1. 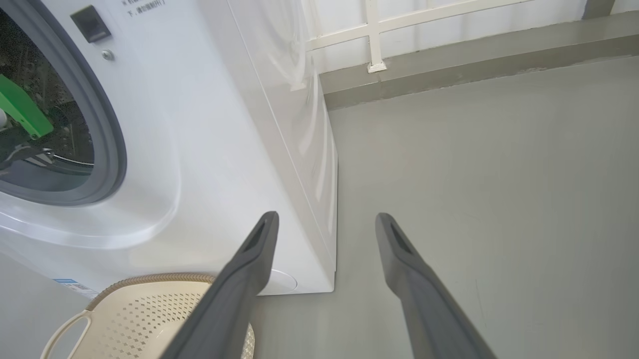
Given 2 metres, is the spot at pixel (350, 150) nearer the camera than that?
Yes

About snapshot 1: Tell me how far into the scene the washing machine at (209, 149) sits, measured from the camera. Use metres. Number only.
0.215

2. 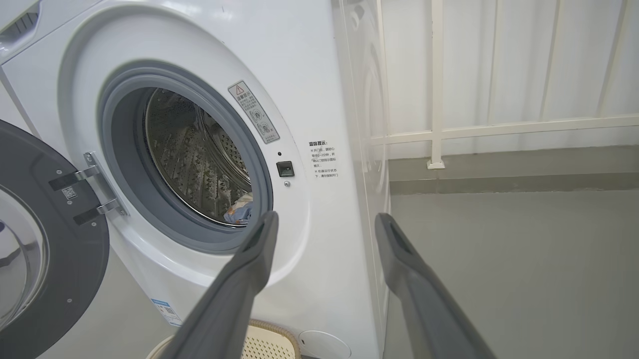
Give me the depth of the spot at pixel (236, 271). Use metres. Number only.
0.073

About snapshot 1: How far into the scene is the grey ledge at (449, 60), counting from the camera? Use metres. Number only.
0.840

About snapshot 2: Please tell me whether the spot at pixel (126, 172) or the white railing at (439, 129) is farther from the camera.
white railing at (439, 129)

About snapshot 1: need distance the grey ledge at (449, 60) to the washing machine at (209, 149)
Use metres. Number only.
0.918

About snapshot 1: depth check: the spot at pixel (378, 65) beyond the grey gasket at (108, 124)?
Yes

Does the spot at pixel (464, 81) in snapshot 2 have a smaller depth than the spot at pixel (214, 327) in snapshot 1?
No

